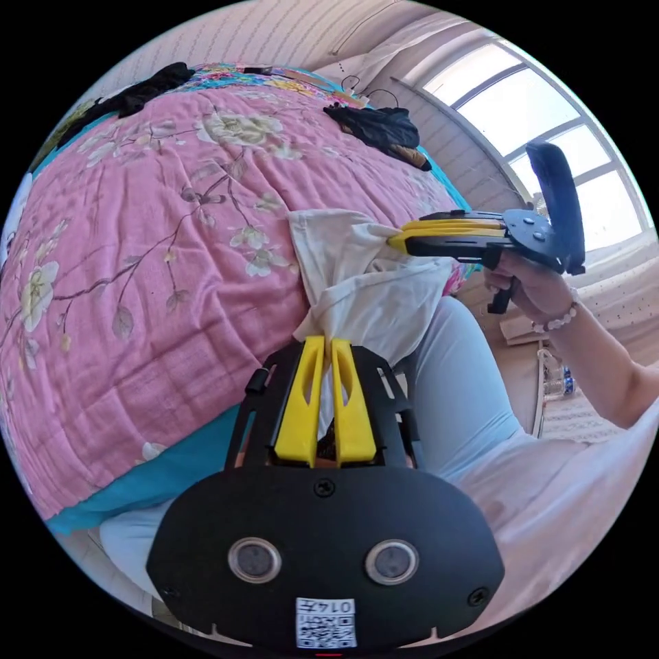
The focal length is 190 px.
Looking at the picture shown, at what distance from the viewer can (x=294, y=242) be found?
20.9 centimetres

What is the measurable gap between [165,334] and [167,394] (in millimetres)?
52

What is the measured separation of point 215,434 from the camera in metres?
0.16

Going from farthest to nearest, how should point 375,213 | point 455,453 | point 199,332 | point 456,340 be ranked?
point 456,340
point 375,213
point 455,453
point 199,332

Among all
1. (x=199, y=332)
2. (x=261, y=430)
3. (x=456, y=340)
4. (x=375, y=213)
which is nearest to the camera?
(x=261, y=430)

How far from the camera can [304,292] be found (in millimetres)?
210

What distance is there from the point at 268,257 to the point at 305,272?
0.04 metres

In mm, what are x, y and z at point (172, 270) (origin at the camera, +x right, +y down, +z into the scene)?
(-153, -62, 141)

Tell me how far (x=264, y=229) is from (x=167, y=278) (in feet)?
0.39

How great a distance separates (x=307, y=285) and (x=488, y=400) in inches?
13.73

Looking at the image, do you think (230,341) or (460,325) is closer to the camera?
(230,341)

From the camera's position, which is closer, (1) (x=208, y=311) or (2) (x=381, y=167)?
(1) (x=208, y=311)

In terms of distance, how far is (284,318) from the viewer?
19.4 cm

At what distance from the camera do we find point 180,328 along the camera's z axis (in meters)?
0.14

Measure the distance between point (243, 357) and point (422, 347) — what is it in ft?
1.19

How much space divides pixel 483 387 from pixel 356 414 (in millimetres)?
341

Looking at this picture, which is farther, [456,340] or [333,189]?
[456,340]

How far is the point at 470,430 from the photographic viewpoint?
24.8 cm

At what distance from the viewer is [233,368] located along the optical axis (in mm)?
164

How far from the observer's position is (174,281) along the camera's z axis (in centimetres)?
14.0

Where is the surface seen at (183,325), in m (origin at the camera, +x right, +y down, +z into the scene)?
(-0.131, -0.009, 0.141)

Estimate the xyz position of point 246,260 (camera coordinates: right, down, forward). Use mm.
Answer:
(-89, -78, 180)

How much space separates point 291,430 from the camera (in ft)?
0.22
